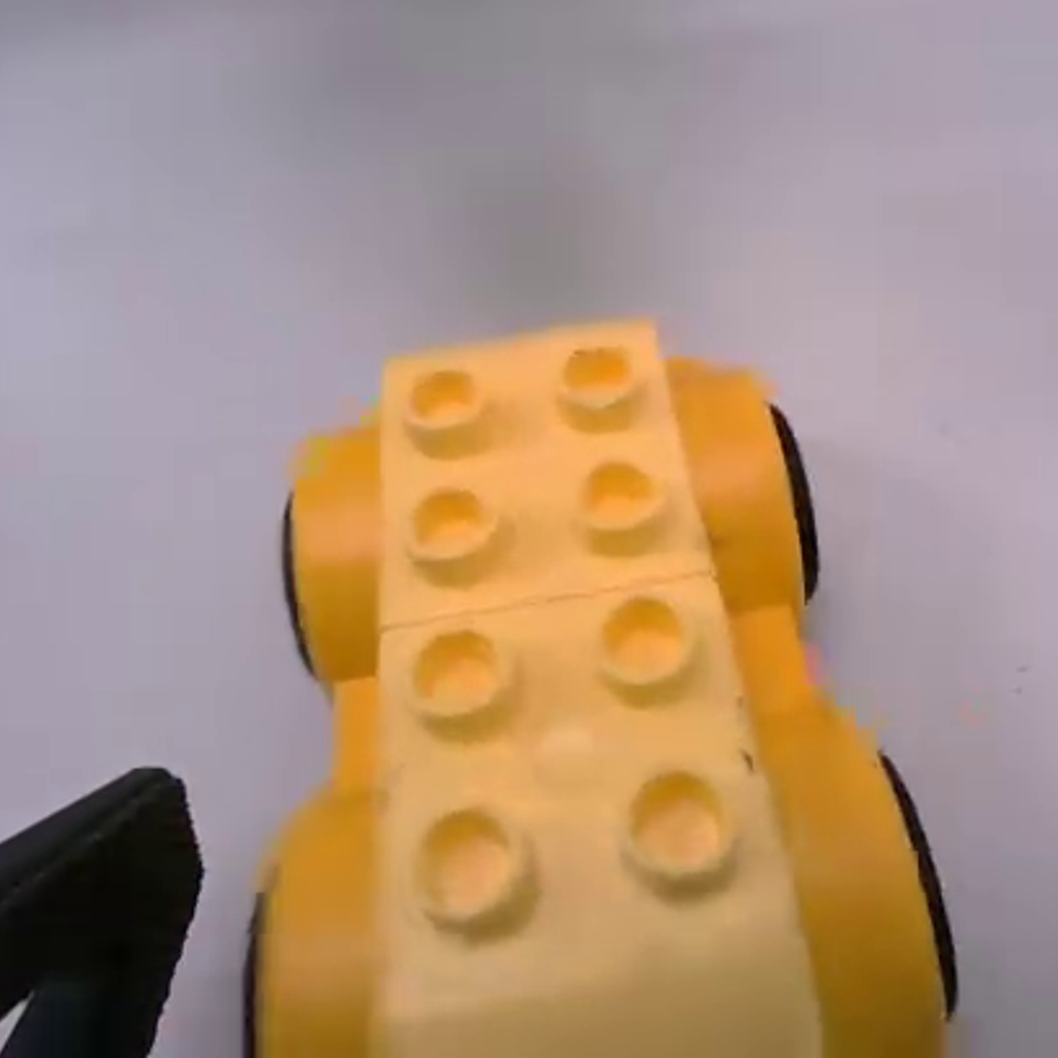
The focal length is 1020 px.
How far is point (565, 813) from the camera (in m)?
0.082
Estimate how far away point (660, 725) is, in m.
0.087
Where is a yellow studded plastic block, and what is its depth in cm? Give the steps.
Pixel: (585, 891)
Edges: (381, 814), (774, 814)
Size in pixels = 774 - 381 = 393 px
Real size ≈ 3.2 cm
Distance = focal length × real size / size in pixels = 1020 × 3.2 / 393 = 8.3 cm
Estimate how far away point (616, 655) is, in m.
0.092
